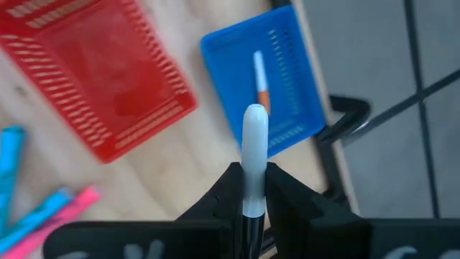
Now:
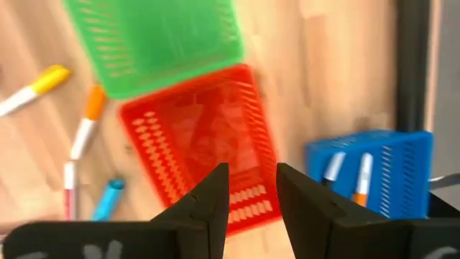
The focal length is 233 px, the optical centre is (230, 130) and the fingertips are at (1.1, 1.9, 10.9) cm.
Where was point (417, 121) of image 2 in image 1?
[286, 3]
